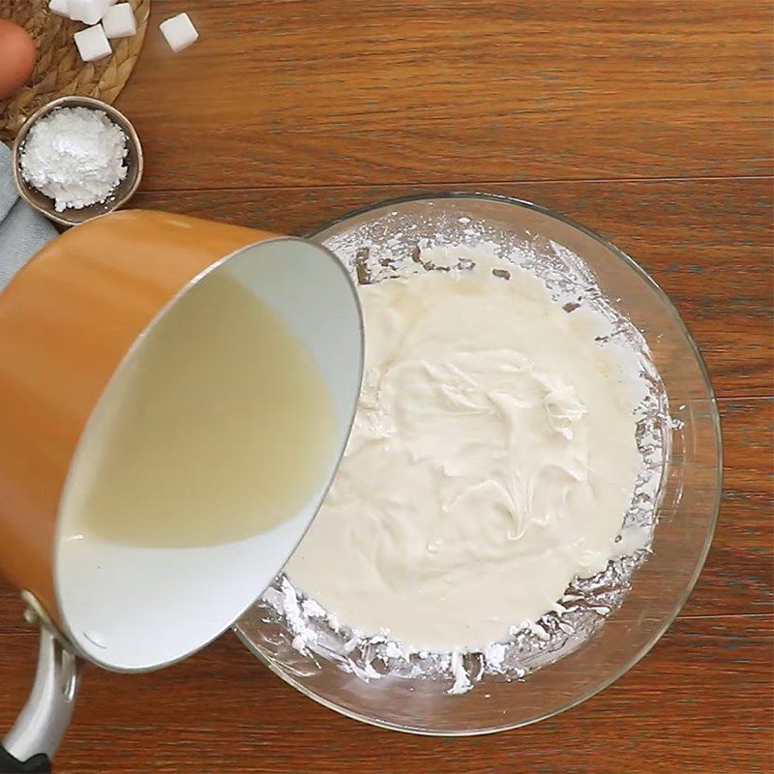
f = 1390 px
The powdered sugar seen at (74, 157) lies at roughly 26.4 inches from the camera.
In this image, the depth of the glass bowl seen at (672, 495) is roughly 26.8 inches.
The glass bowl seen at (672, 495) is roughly 9.7 inches across.
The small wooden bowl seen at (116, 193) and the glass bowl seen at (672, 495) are 12.2 inches apart.
